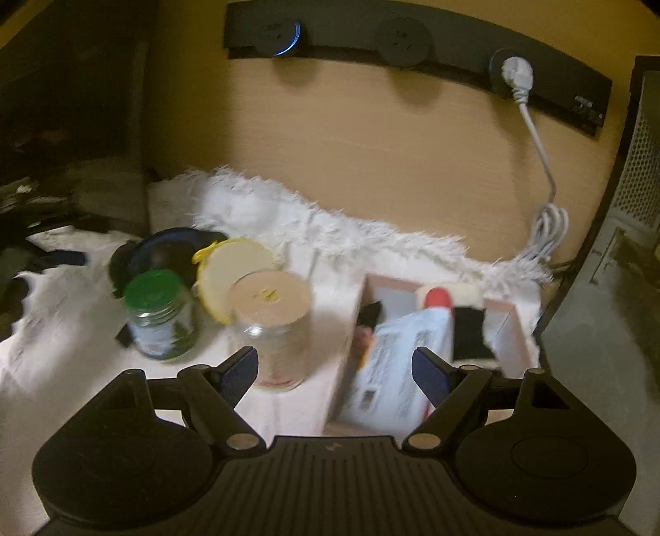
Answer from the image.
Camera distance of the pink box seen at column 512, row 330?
31.7 centimetres

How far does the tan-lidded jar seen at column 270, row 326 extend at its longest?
11.2 centimetres

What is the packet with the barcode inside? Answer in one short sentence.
The packet is inside the open box on the right.

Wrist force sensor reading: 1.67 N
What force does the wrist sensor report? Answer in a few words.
1.67 N

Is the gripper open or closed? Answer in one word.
Open

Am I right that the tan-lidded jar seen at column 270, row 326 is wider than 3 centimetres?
yep

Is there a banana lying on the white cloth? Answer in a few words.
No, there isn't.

